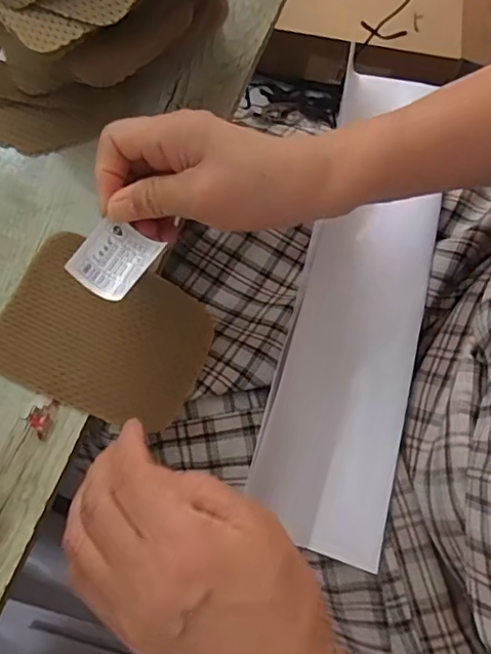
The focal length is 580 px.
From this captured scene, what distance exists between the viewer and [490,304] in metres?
0.298

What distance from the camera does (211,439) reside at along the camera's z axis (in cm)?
37.1

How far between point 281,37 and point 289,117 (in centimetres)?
13.7

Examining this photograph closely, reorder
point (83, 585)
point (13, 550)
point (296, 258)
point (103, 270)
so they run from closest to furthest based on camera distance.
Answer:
1. point (83, 585)
2. point (103, 270)
3. point (13, 550)
4. point (296, 258)

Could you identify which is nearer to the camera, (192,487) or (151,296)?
(192,487)

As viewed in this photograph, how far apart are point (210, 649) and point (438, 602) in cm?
15.1

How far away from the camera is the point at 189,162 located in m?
0.284

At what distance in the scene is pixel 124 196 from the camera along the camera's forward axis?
297 millimetres

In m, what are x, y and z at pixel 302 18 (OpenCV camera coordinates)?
(0.098, -0.525, 0.935)

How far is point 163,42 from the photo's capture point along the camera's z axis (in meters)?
0.325

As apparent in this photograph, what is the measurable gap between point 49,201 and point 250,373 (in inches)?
6.97

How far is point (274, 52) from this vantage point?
97.3cm

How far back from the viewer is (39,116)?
1.269ft

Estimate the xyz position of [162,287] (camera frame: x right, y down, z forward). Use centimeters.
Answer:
(-5.4, -2.7, 36.8)

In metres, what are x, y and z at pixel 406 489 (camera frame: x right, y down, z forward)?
(0.092, 0.091, 0.366)

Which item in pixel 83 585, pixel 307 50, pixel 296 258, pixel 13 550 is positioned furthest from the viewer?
pixel 307 50

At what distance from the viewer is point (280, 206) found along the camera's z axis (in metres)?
0.292

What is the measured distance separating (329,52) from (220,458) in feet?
2.702

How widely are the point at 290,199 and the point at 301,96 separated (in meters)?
0.815

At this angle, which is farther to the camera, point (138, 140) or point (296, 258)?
point (296, 258)

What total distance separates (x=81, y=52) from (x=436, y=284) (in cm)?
26.8

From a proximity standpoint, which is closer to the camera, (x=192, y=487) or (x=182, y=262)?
(x=192, y=487)

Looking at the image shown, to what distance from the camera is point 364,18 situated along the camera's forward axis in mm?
957
